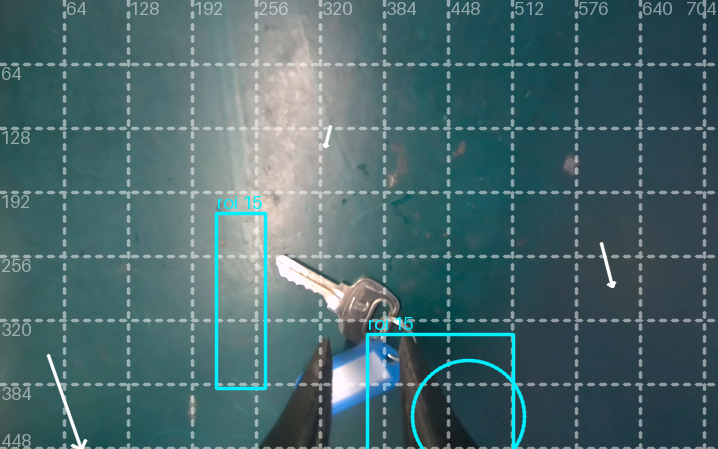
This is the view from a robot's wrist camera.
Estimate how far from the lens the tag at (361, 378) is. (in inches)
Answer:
Looks like 4.0 inches.
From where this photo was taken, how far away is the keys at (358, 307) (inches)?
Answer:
About 4.1 inches.
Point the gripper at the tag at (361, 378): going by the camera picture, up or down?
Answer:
Direction: down.
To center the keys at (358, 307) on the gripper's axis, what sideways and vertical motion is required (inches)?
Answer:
Move 0.0 inches right and 0.2 inches up to align with the keys at (358, 307).
